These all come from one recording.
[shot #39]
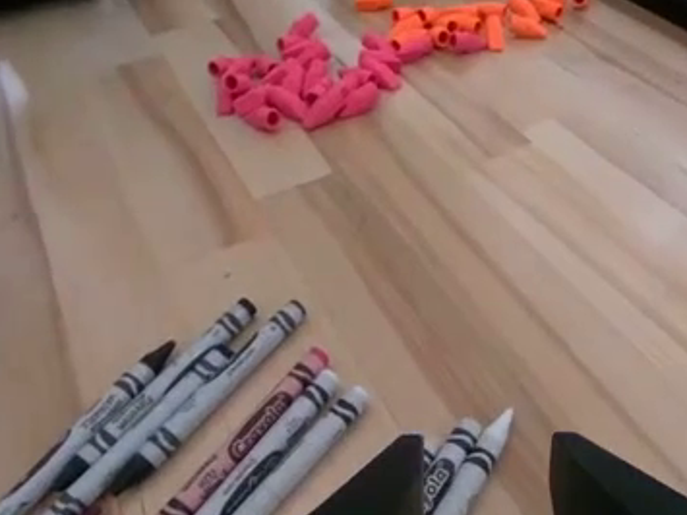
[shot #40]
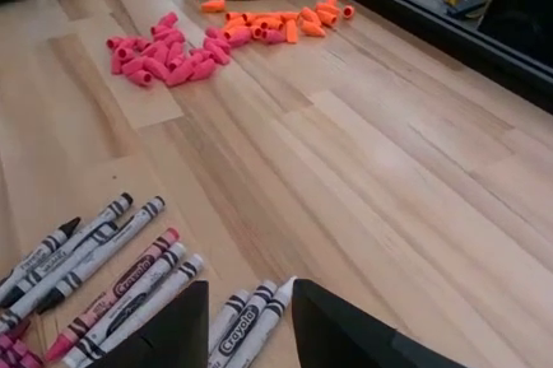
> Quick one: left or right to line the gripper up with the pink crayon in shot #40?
left
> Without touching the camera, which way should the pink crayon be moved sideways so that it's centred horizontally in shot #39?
right
